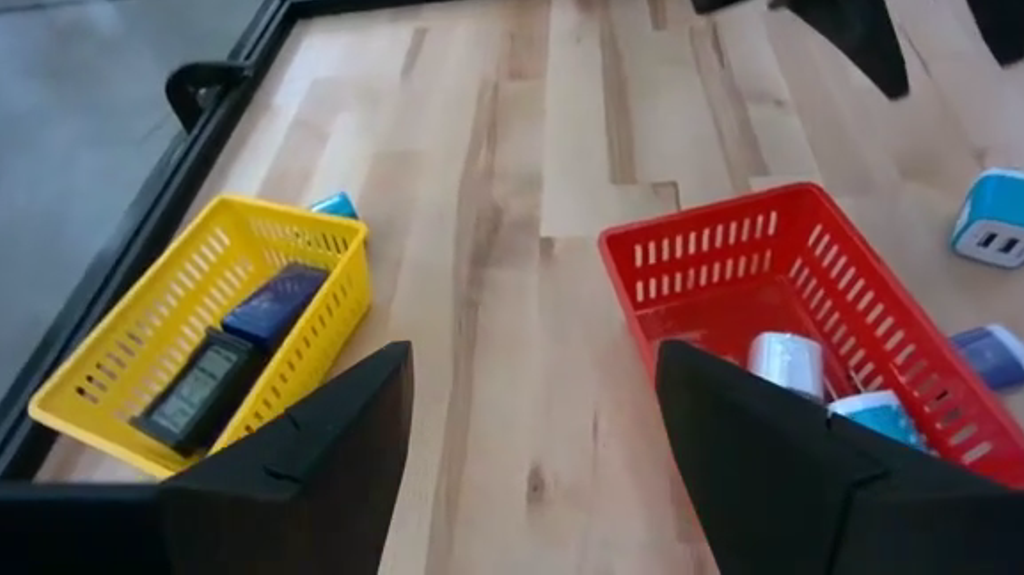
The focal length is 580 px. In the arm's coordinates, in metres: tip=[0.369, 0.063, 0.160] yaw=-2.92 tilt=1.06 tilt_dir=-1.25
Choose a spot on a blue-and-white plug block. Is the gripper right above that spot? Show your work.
Blue-and-white plug block: pixel (1001, 231)
Where the gripper would land: (586, 569)
Error right in the image ≈ 0.218 m
Error up in the image ≈ 0.134 m
Image right, in the arm's axes = (cos(yaw), sin(yaw)) = (cos(-2.92), sin(-2.92)) = (-0.976, -0.220)
Image up, in the arm's axes = (-sin(yaw), cos(yaw)) = (0.220, -0.976)
Move = error right × image right + error up × image up = 0.218 × (-0.976, -0.220) + 0.134 × (0.220, -0.976) = (-0.183, -0.179) m
New position = tip + move = (0.369, 0.063) + (-0.183, -0.179) = (0.186, -0.116) m
Length of the move = √((-0.183)² + (-0.179)²) = 0.256 m
Lined up (within 0.02 m)? 0.256 ≥ 0.02, so no
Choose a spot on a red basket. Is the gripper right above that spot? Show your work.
Red basket: pixel (740, 267)
Where the gripper would land: (586, 569)
Error right in the image ≈ 0.095 m
Error up in the image ≈ 0.133 m
Image right, in the arm's axes = (cos(yaw), sin(yaw)) = (cos(-2.92), sin(-2.92)) = (-0.976, -0.220)
Image up, in the arm's axes = (-sin(yaw), cos(yaw)) = (0.220, -0.976)
Move = error right × image right + error up × image up = 0.095 × (-0.976, -0.220) + 0.133 × (0.220, -0.976) = (-0.063, -0.151) m
New position = tip + move = (0.369, 0.063) + (-0.063, -0.151) = (0.306, -0.088) m
Length of the move = √((-0.063)² + (-0.151)²) = 0.164 m
Lined up (within 0.02 m)? 0.164 ≥ 0.02, so no
